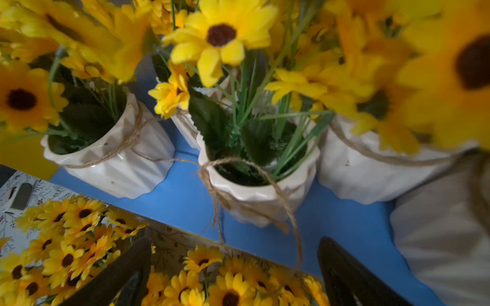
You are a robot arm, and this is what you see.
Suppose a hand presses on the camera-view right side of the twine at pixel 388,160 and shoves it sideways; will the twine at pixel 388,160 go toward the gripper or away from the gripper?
toward the gripper

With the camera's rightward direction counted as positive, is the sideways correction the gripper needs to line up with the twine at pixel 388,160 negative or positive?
positive

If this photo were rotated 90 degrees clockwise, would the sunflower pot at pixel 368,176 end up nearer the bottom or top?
bottom

